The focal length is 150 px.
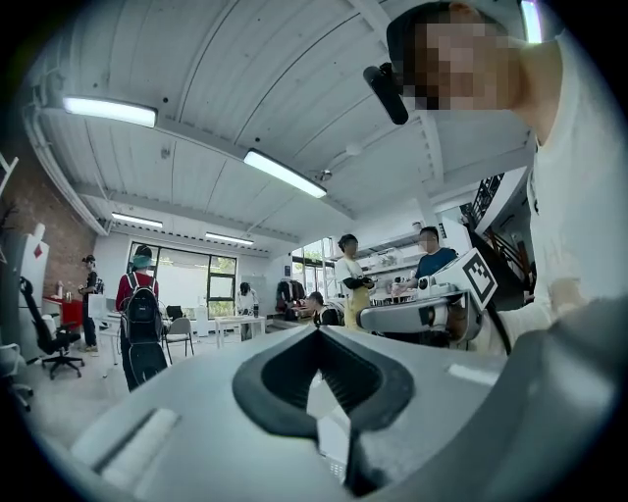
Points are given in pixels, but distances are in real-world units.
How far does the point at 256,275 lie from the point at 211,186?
12.158 feet

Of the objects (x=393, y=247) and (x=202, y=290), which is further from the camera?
(x=202, y=290)

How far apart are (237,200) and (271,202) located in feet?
2.108

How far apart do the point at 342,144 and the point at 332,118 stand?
39.5 centimetres

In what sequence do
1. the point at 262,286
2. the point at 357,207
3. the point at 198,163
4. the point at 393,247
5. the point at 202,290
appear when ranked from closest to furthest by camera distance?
the point at 198,163 → the point at 393,247 → the point at 357,207 → the point at 202,290 → the point at 262,286

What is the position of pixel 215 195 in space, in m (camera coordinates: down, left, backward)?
(-1.033, 1.841, -2.296)

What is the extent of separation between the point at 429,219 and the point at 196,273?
243.49 inches

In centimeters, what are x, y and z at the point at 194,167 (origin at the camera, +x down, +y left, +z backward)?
(-123.3, 175.9, -160.6)

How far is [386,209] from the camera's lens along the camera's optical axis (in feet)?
9.214

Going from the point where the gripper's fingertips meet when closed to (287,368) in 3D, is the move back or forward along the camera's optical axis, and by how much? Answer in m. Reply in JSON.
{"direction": "back", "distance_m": 0.038}

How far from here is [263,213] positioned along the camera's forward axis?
307.9cm

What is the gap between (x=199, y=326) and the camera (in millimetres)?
3180

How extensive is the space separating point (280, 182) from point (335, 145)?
105.2cm

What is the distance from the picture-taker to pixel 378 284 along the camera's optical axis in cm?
234.1

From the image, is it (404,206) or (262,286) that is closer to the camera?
(404,206)

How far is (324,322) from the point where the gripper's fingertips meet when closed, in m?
2.066

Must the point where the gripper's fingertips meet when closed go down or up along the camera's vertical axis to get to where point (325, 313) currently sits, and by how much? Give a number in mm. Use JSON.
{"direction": "down", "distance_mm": 829}

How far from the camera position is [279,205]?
9.414ft

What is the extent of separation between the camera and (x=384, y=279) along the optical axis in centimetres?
229.6

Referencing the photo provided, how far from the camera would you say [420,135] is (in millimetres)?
1387

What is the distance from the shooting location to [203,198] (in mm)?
2295

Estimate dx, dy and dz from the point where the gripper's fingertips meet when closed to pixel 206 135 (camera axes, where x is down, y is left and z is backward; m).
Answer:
(-1.361, 1.240, -1.061)

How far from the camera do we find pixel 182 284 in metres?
3.570

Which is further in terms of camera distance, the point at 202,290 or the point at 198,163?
the point at 202,290

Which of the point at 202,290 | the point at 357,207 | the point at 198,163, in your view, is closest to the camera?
the point at 198,163

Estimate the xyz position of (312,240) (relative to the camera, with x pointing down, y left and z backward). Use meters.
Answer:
(-0.335, 0.117, -4.302)

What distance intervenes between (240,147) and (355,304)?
232.9cm
